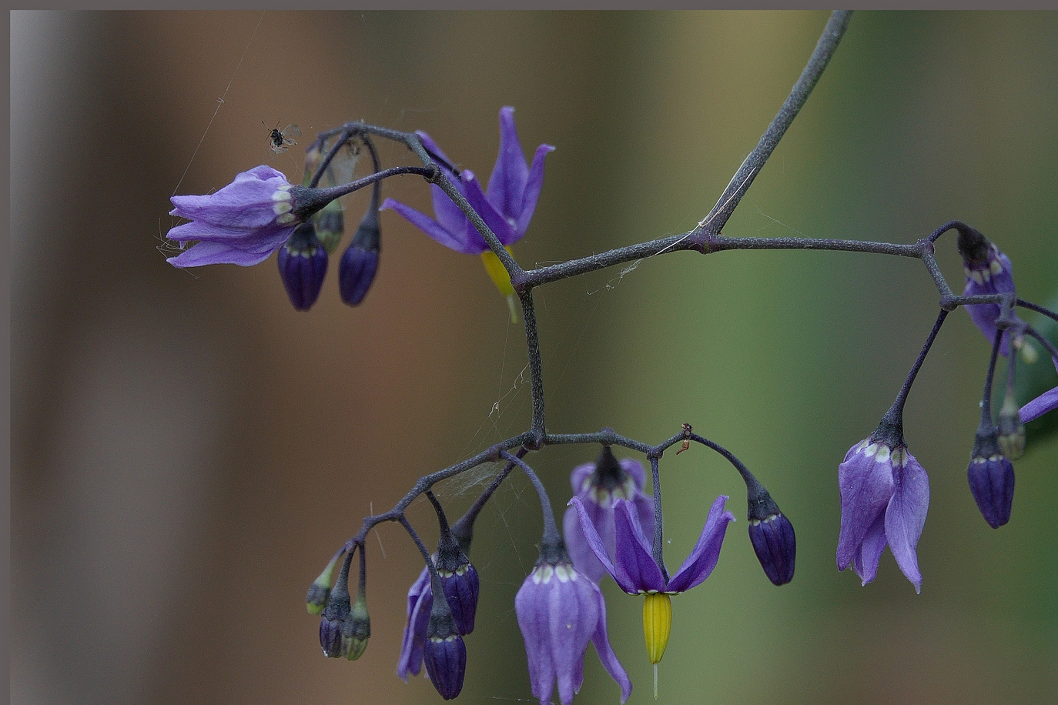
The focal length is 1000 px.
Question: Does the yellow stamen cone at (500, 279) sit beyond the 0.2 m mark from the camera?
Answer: No

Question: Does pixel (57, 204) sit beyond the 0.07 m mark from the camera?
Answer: Yes

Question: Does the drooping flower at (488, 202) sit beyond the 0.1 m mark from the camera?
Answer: No

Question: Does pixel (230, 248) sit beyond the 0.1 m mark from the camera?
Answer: No

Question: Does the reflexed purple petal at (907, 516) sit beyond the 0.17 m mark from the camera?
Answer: No

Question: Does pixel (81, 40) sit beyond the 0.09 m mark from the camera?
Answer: Yes

